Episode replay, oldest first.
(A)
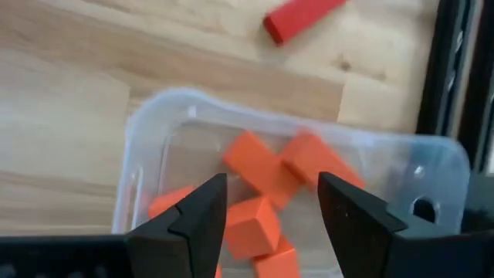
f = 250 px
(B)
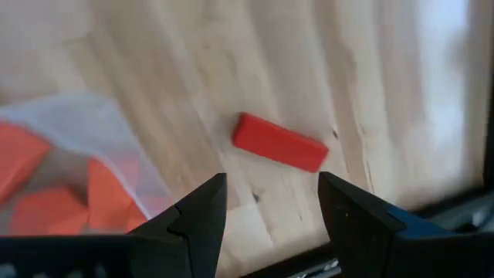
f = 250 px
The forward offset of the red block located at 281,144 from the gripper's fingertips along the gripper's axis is 9 centimeters.
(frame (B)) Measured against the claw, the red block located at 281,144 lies right.
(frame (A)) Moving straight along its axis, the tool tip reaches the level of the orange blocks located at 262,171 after 7 centimeters.
